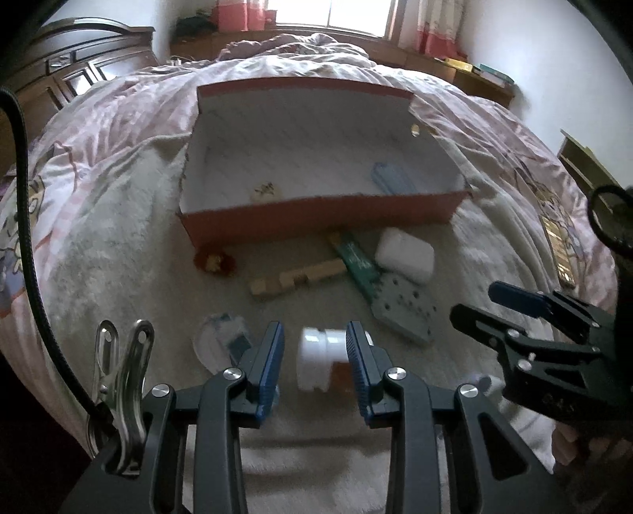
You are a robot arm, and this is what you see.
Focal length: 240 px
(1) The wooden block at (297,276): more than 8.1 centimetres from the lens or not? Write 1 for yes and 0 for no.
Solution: 1
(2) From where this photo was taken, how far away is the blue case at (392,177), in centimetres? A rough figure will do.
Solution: 26
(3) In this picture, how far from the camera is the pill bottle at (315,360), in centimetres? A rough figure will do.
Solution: 13
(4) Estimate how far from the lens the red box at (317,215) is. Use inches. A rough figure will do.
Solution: 7
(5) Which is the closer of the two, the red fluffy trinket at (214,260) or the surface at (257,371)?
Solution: surface at (257,371)
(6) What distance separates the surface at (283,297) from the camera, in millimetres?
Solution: 186
